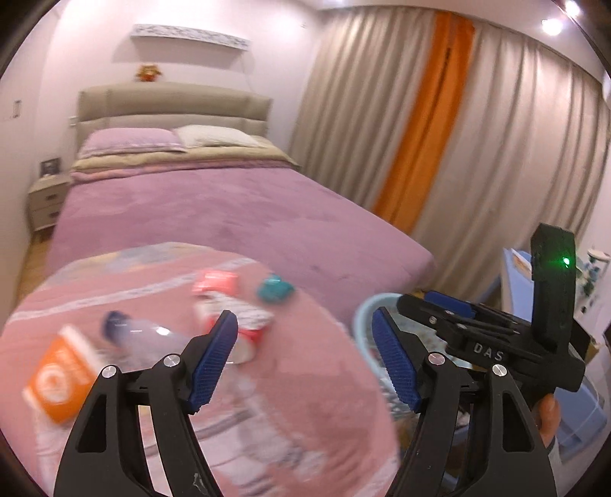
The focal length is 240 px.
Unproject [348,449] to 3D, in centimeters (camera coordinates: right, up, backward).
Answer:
(4.6, -21.6, -19.1)

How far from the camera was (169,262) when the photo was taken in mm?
348

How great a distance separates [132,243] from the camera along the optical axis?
622 millimetres

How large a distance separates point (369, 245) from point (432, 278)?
105.3 centimetres

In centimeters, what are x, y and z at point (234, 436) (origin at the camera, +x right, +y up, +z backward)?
(-7.4, -18.7, -17.8)

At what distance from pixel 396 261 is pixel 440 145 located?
1220 mm

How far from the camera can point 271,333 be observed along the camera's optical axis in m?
0.306

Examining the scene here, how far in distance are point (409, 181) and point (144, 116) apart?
7.368ft

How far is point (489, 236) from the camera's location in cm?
134.9

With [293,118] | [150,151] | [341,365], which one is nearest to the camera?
[341,365]

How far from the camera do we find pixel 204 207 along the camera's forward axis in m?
0.955

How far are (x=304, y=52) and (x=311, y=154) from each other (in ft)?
4.420

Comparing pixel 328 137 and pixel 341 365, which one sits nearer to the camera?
pixel 341 365

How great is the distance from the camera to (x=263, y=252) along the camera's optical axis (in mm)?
795

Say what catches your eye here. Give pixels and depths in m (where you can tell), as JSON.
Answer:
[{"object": "orange box", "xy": [57, 379]}, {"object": "pink folded blanket", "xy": [298, 382], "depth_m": 0.255}, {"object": "pink packet", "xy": [216, 283], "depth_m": 0.325}, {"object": "clear plastic bottle", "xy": [141, 333]}, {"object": "purple bed", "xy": [229, 214], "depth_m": 0.953}, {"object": "nightstand", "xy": [46, 203]}]

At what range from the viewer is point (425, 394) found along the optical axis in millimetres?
64

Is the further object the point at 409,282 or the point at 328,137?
the point at 328,137

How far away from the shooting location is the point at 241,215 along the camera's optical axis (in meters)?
0.976
